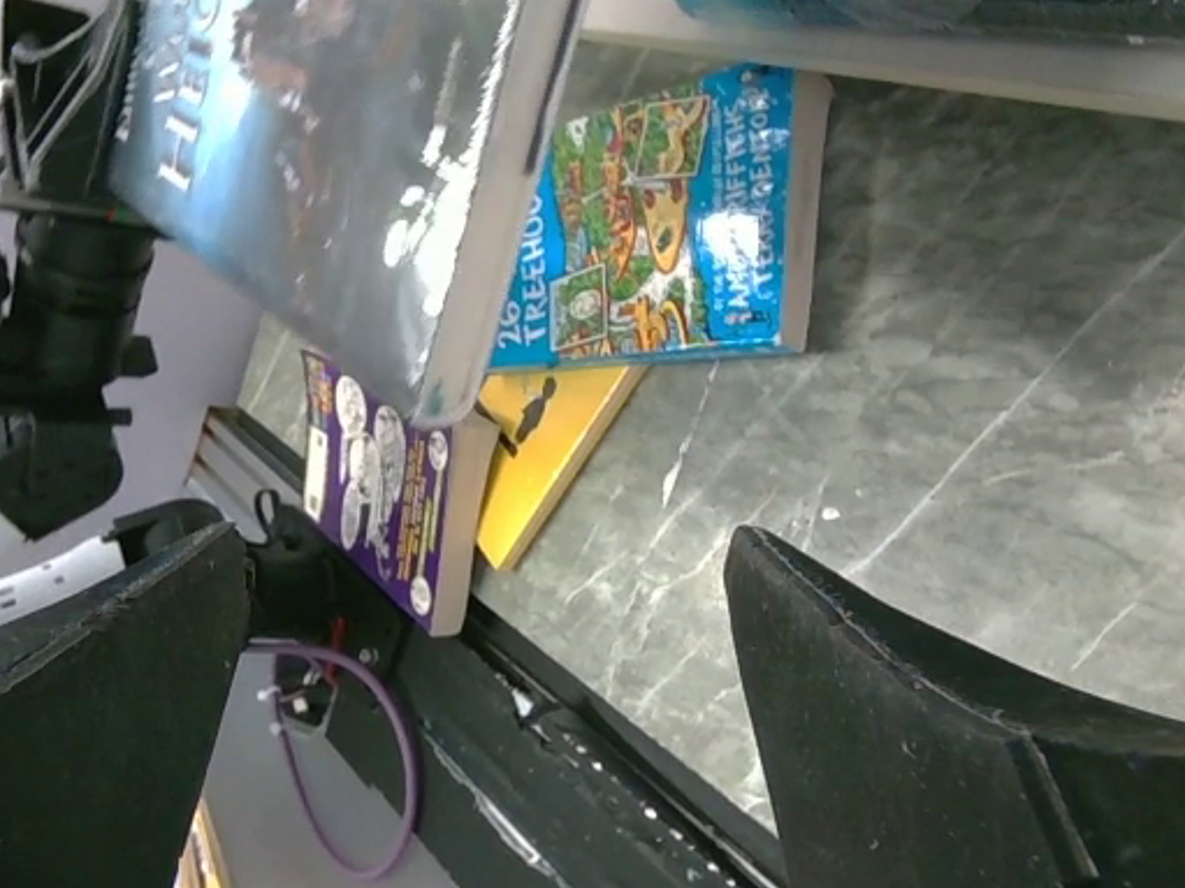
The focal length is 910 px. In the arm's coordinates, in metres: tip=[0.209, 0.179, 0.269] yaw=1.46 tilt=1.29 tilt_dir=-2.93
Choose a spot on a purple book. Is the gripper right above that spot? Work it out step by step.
Purple book: at (393, 492)
Where the gripper would land: (1065, 622)
Offset right in the image ≈ -0.356 m
Offset up in the image ≈ 0.096 m
Image right, in the arm's axes = (cos(yaw), sin(yaw)) = (cos(1.46), sin(1.46)) = (0.111, 0.994)
Image up, in the arm's axes = (-sin(yaw), cos(yaw)) = (-0.994, 0.111)
Move = offset right · image right + offset up · image up = -0.356 · (0.111, 0.994) + 0.096 · (-0.994, 0.111) = (-0.135, -0.343) m
Target = tip + move = (0.209, 0.179) + (-0.135, -0.343) = (0.074, -0.164) m
Length of the move = √((-0.135)² + (-0.343)²) = 0.369 m
Lined up (within 0.02 m)? 0.369 ≥ 0.02, so no
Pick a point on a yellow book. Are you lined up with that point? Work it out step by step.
Yellow book: at (553, 416)
Where the gripper would land: (1065, 622)
Offset right in the image ≈ -0.232 m
Offset up in the image ≈ 0.122 m
Image right, in the arm's axes = (cos(yaw), sin(yaw)) = (cos(1.46), sin(1.46)) = (0.111, 0.994)
Image up, in the arm's axes = (-sin(yaw), cos(yaw)) = (-0.994, 0.111)
Move = offset right · image right + offset up · image up = -0.232 · (0.111, 0.994) + 0.122 · (-0.994, 0.111) = (-0.147, -0.217) m
Target = tip + move = (0.209, 0.179) + (-0.147, -0.217) = (0.062, -0.038) m
Length of the move = √((-0.147)² + (-0.217)²) = 0.262 m
Lined up (within 0.02 m)? 0.262 ≥ 0.02, so no
